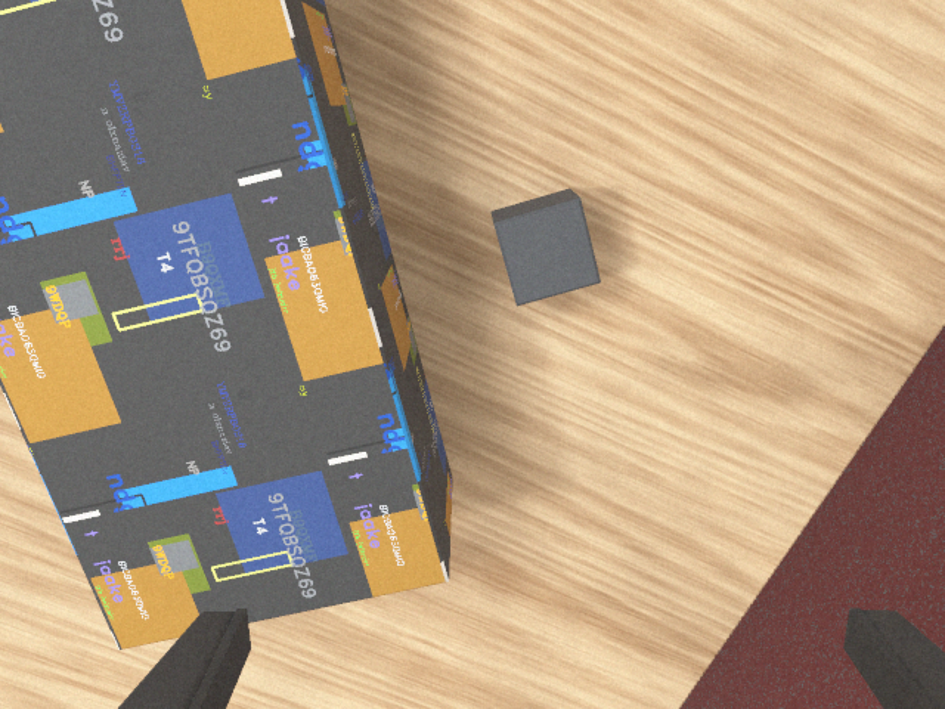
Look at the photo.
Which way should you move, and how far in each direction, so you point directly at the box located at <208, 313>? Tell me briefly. Shift it 7.8 centimeters to the left and 2.9 centimeters up.
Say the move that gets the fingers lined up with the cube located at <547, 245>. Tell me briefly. 0.9 centimeters to the right and 3.9 centimeters up, then it's aligned.
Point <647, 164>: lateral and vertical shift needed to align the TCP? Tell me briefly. Needs 4.2 centimeters to the right and 6.1 centimeters up to point at point <647, 164>.
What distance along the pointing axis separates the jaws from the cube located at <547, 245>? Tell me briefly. The cube located at <547, 245>: 12.4 centimeters.
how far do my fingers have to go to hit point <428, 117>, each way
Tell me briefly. Go 2.7 centimeters to the left, 7.5 centimeters up and 15.0 centimeters forward.
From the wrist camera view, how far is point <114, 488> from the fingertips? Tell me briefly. 13.8 centimeters from the fingertips.
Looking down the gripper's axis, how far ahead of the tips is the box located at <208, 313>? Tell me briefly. 8.4 centimeters ahead.
